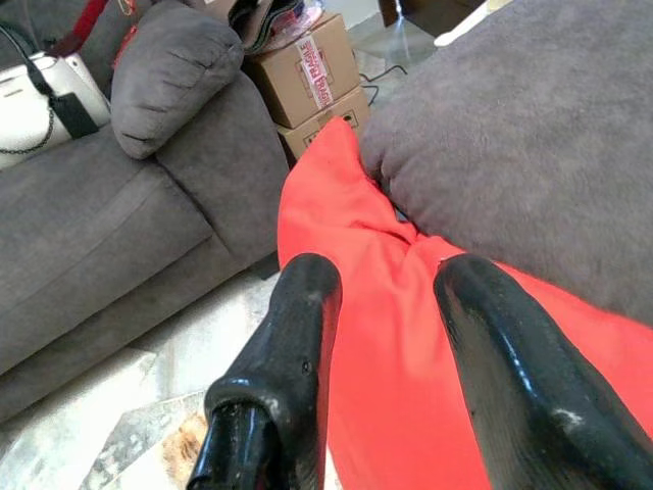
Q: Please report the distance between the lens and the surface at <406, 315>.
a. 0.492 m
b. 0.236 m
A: b
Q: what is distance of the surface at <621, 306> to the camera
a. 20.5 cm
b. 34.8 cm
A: a
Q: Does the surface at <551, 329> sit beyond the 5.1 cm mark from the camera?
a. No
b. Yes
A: b
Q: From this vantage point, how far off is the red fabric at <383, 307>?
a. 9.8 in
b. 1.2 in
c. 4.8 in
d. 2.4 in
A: a
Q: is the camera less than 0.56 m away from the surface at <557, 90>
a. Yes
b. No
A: a
